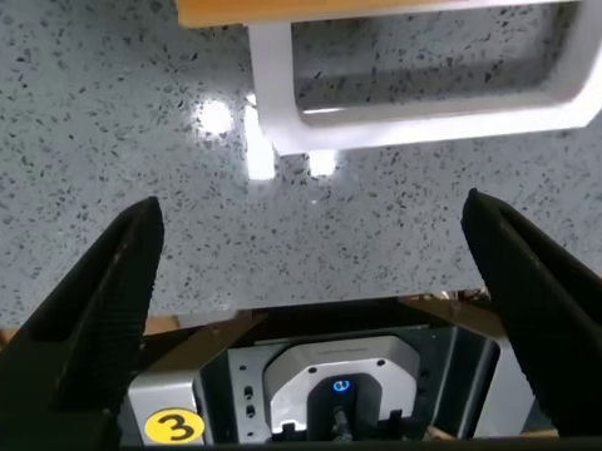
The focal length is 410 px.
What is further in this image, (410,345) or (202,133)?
(410,345)

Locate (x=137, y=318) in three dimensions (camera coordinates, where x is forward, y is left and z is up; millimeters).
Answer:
(95, 39, -22)

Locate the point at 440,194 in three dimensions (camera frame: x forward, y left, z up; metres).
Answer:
(0.227, -0.077, 0.017)

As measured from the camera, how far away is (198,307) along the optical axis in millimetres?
249

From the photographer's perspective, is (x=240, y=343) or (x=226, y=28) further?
(x=240, y=343)

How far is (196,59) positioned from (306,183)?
0.261 ft

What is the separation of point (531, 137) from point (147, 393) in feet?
1.060

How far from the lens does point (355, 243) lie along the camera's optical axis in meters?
0.238

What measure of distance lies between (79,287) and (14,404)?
0.026 meters

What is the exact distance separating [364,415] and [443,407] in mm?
83

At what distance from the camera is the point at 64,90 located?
0.167 meters

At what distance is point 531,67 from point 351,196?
103 millimetres

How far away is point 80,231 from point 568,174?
26.8cm

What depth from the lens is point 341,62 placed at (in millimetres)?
179

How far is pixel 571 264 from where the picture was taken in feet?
0.290

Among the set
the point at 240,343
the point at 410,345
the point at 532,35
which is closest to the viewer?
the point at 532,35

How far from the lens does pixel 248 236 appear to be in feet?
0.735

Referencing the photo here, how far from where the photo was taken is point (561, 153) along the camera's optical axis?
0.223 meters

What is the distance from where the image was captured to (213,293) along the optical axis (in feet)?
0.801

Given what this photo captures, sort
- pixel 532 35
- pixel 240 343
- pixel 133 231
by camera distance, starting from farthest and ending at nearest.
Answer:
1. pixel 240 343
2. pixel 532 35
3. pixel 133 231

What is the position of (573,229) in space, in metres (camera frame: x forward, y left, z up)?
(0.256, -0.167, -0.003)

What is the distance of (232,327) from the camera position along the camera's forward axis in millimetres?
356

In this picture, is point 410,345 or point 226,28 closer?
point 226,28
